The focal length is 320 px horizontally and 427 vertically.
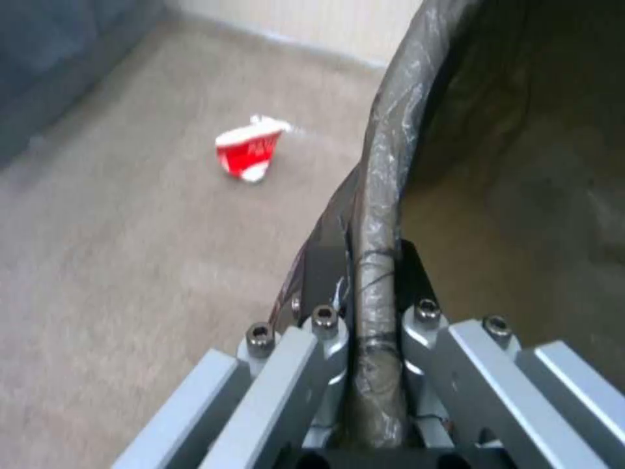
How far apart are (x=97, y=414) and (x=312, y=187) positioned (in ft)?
1.64

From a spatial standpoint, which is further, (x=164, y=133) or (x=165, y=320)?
(x=164, y=133)

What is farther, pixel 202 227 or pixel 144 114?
pixel 144 114

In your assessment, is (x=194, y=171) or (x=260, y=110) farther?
(x=260, y=110)

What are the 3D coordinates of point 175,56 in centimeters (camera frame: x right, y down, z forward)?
(-40.9, -40.6, 94.3)

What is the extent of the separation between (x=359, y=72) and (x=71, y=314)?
3.229ft

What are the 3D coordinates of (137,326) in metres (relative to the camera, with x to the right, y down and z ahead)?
(-0.265, 0.099, 0.478)

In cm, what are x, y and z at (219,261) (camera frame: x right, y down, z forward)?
(-16.9, 3.1, 57.5)

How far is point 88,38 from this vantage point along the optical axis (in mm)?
694

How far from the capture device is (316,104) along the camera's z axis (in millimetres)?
946

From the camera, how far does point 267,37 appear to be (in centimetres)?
113.1

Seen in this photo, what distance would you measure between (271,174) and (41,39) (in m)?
0.46

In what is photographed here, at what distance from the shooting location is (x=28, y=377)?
0.41 meters

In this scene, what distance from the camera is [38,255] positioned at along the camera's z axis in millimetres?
513

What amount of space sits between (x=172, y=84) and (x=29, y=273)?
0.51 metres

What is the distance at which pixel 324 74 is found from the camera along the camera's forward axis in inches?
41.67

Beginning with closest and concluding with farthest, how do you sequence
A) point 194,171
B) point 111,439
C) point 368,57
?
point 111,439 < point 194,171 < point 368,57

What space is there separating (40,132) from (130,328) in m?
0.44

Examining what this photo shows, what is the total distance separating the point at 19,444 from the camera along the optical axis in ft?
1.22

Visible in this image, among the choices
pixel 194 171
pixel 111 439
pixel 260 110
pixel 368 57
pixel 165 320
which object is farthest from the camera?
pixel 368 57

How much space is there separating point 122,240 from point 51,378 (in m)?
0.20

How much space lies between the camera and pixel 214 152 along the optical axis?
73.7 cm

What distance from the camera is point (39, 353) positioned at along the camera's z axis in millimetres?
430
